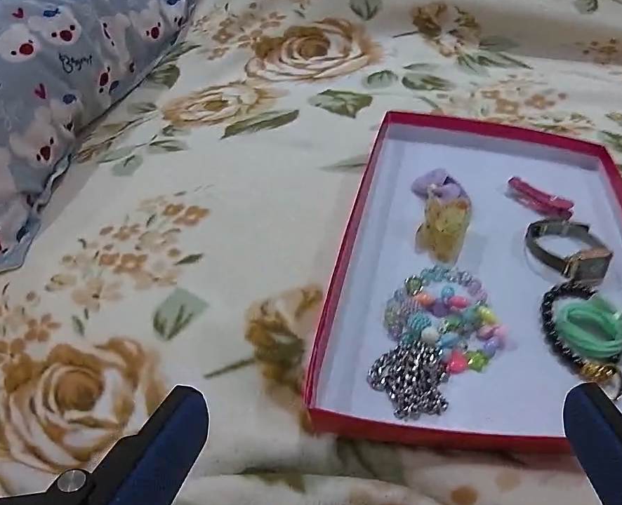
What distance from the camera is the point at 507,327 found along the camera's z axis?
0.237m

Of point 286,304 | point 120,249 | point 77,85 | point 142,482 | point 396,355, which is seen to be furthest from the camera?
point 77,85

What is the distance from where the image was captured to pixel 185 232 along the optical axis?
36.1 cm

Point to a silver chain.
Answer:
[411, 381]

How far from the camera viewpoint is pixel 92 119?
0.548 metres

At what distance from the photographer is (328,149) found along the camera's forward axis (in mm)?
422

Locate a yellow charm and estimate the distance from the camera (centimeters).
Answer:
(439,205), 28.3 centimeters

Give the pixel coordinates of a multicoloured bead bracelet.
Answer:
[450, 311]

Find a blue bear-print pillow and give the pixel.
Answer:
(1,93)

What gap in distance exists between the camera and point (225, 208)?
37.3 cm

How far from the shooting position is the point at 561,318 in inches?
8.95

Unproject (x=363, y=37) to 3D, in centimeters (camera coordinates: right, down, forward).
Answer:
(6.4, -30.4, 55.5)

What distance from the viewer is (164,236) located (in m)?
0.363

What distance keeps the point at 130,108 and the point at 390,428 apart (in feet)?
1.892

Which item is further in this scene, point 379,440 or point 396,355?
point 396,355

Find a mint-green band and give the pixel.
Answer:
(594, 328)

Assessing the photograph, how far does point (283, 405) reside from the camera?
9.19 inches

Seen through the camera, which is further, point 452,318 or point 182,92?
point 182,92

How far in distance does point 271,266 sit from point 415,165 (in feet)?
0.506

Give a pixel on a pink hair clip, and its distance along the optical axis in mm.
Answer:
(541, 198), 302 mm

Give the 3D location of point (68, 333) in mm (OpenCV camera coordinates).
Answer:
(-196, 61, 301)

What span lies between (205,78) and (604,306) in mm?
575

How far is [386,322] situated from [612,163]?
0.260 m
